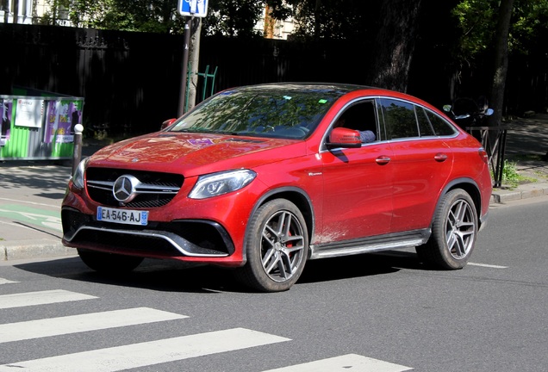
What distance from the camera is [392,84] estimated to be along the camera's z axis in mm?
17141

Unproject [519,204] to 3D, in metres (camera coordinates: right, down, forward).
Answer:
(3.99, 0.30, 16.66)

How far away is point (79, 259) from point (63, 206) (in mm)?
1375

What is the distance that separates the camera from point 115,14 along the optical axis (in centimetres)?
3356

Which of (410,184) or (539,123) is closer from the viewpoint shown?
(410,184)

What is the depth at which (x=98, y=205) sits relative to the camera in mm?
8312

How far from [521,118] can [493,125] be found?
1366cm

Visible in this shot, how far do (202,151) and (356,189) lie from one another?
151 cm

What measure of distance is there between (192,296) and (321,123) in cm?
196

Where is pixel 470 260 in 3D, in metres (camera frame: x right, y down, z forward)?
(2.09, 0.80, 10.92)

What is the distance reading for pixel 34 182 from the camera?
15234 millimetres

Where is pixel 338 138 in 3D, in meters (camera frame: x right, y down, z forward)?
(0.55, -0.41, 8.78)

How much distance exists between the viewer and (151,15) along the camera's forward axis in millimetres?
32969

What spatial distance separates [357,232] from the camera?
9.12m

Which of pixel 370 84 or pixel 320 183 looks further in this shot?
pixel 370 84

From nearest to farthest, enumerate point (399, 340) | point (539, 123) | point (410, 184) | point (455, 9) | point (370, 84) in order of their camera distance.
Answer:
point (399, 340) < point (410, 184) < point (370, 84) < point (455, 9) < point (539, 123)

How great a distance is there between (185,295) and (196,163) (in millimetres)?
1074

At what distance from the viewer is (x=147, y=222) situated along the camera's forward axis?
8.00 m

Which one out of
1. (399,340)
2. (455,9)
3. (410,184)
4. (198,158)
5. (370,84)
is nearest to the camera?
(399,340)

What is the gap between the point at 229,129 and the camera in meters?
9.22

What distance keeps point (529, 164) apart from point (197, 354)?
54.1 feet

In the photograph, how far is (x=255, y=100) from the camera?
959 cm

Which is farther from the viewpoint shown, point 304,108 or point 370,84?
point 370,84
